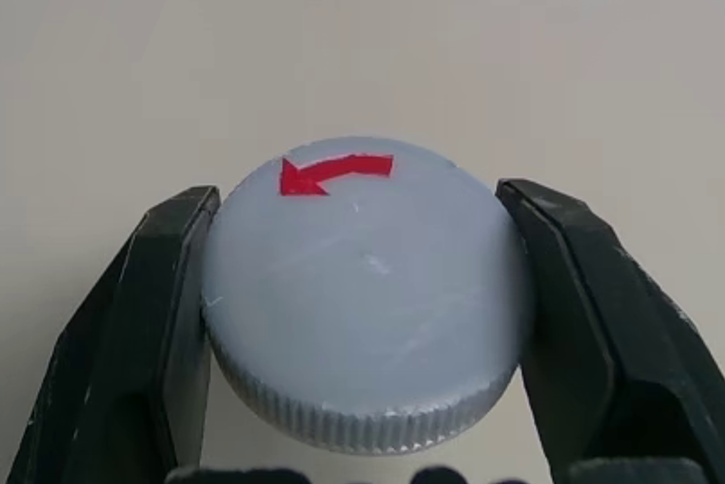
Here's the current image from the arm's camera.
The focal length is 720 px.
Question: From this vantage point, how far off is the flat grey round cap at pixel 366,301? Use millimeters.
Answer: Approx. 103 millimeters

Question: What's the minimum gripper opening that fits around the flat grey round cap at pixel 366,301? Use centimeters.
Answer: Approx. 4.7 centimeters

